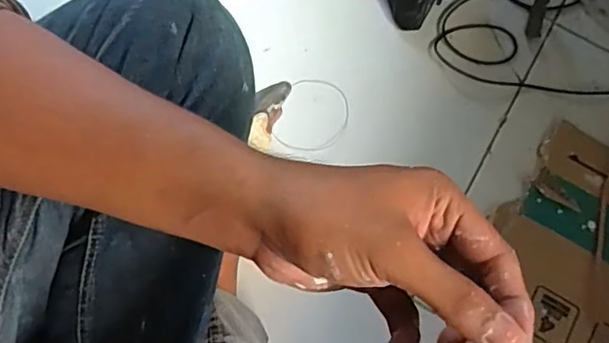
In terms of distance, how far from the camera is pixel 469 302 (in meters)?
0.238

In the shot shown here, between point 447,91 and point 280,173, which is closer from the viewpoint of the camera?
point 280,173

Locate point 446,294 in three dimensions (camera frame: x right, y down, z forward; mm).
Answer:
(61, 54, 240)

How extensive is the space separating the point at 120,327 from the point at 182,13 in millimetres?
229

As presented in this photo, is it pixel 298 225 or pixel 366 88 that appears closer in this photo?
pixel 298 225

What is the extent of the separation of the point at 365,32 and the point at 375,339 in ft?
1.195

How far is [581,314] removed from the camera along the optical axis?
589 mm

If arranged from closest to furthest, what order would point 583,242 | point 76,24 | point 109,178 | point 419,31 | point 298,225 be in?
point 298,225 → point 109,178 → point 76,24 → point 583,242 → point 419,31

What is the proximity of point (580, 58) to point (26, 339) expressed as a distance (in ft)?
2.232

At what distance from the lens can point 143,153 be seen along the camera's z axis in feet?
0.908

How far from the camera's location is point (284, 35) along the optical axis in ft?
2.163

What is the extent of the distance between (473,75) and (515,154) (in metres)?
0.110

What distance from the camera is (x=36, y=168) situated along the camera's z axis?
0.986ft

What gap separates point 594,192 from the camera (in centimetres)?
62.9

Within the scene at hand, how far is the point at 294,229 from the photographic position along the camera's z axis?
0.829 feet

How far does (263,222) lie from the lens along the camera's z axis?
0.855 feet

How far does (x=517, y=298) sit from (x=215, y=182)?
0.497ft

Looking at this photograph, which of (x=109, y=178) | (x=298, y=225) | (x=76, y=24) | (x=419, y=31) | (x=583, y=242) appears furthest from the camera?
(x=419, y=31)

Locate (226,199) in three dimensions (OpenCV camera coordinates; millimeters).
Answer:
(-39, 14, 265)

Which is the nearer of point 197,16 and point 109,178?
point 109,178

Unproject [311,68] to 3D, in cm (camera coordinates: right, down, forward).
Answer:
(0.8, -12.6, 65.9)

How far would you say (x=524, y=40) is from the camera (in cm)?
68.8

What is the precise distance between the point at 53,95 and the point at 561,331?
21.40 inches
